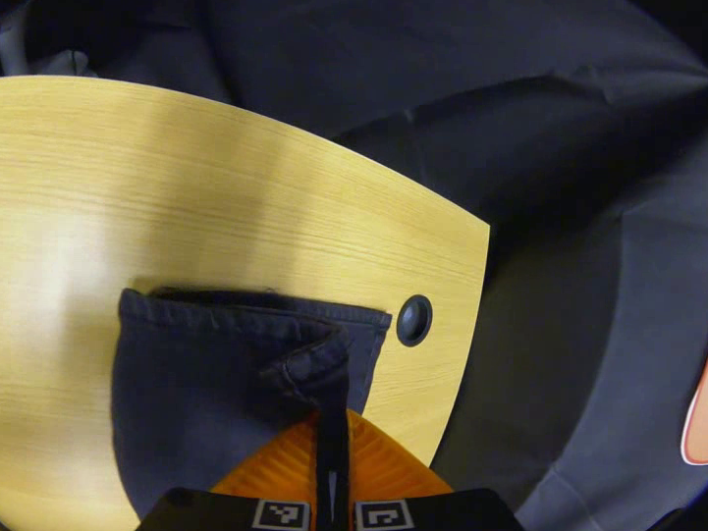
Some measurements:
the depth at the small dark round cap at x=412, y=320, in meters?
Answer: Looks like 0.288 m.
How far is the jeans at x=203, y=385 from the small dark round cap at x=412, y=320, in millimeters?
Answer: Best guess: 197 mm.
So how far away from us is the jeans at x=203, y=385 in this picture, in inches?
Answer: It's about 6.0 in away.
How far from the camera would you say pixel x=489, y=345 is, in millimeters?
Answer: Roughly 374 mm from the viewpoint.
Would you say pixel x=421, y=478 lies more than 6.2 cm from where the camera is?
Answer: yes
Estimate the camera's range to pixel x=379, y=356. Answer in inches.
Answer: Close to 10.4 in.
